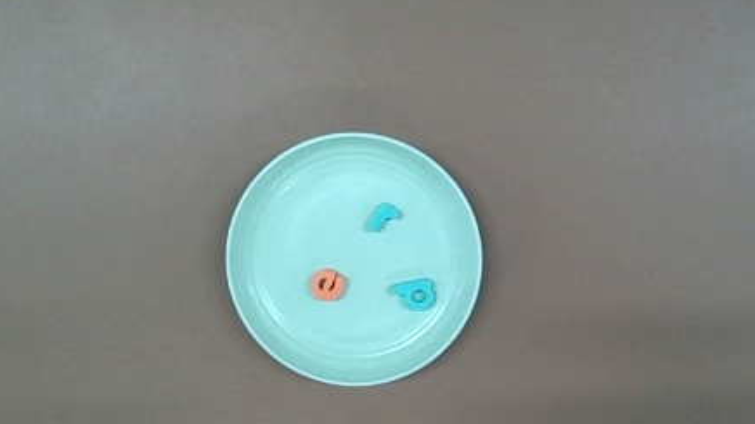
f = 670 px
1. Test: the blue plate at [361, 206] width greater than 0.4 meters?
No.
2. depth of the blue plate at [361, 206]
[metres] No need to be exact. Digits only.
0.53
